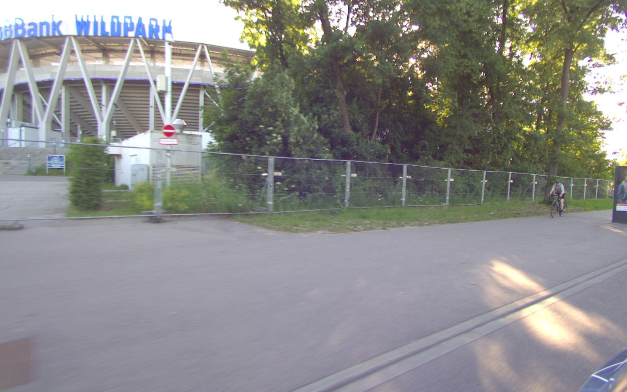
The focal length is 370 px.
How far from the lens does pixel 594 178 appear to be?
3315cm

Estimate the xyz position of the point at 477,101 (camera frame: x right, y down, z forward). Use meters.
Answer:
(9.71, -5.37, 22.19)

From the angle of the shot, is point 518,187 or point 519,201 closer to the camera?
point 519,201

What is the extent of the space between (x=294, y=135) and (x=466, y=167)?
13316 millimetres

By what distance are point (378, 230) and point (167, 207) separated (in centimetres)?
644

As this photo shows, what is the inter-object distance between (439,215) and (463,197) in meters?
7.05

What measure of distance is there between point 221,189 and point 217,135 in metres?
2.19

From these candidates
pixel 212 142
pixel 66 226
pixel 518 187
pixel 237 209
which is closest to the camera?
pixel 66 226

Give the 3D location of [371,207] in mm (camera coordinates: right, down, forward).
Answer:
(2322, 434, 14850)

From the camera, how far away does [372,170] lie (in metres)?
18.6

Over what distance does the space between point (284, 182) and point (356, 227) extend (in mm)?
4231

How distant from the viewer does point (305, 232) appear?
933 centimetres

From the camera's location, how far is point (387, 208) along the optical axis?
1522cm

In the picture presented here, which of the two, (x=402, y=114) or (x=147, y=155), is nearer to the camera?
(x=147, y=155)

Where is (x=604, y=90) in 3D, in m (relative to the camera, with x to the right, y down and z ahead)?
(25.94, -9.07, 33.60)

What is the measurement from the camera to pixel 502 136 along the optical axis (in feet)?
83.1

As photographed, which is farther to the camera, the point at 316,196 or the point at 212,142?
the point at 212,142

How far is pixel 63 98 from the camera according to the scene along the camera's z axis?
6575cm

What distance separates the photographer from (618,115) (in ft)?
117

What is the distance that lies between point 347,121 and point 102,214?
10878 millimetres

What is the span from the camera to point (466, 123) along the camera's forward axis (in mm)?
23041

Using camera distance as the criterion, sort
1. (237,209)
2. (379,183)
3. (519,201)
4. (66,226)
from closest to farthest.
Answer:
(66,226), (237,209), (379,183), (519,201)

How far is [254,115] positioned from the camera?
13685mm
